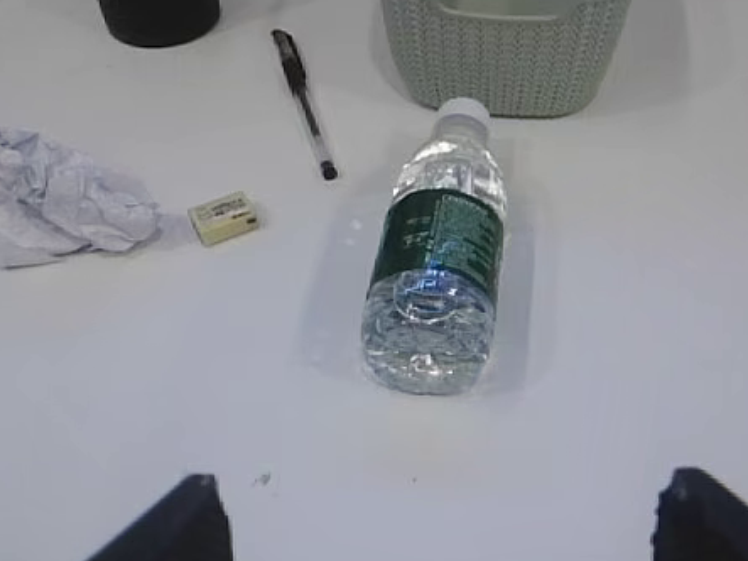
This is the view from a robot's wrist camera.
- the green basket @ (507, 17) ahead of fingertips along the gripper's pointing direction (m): 0.380
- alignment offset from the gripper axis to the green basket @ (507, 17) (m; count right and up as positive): (0.044, 0.037)
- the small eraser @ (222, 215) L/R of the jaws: left
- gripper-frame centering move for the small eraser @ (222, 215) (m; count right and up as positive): (-0.112, -0.060)
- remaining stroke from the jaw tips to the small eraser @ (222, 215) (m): 0.338
